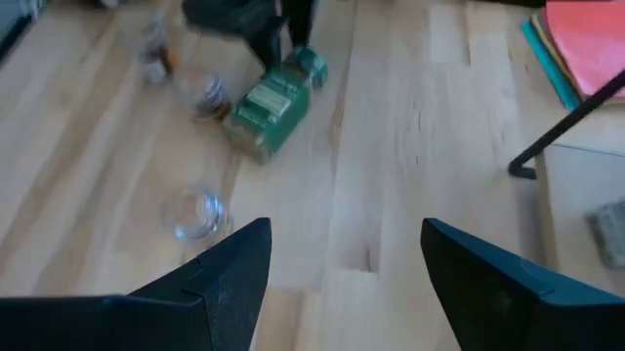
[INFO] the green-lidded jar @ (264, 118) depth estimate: 262 mm
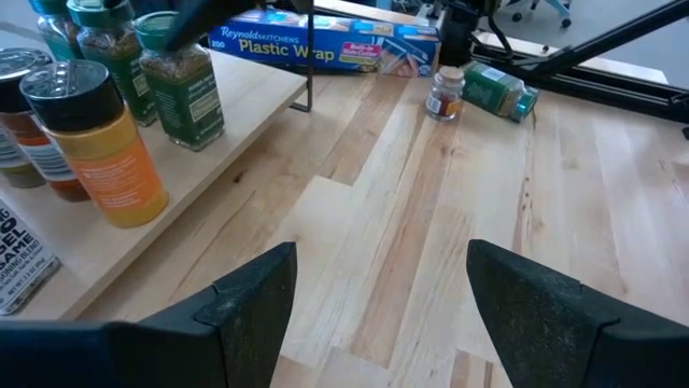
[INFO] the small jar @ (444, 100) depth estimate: 447 mm
